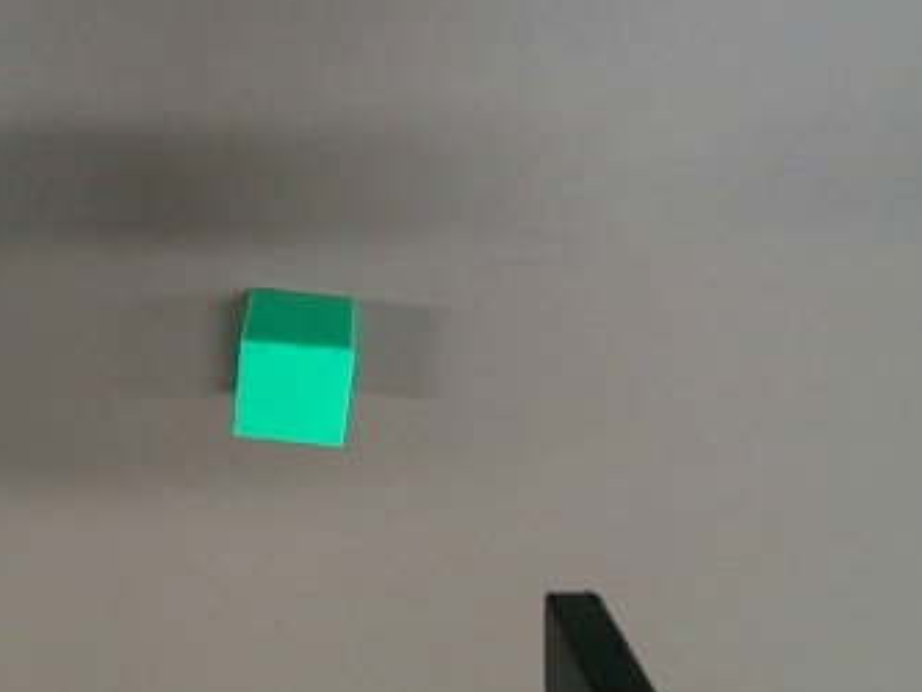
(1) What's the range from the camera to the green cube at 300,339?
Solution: It's roughly 33.2 centimeters from the lens.
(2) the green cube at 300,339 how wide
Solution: About 3.5 centimeters across.
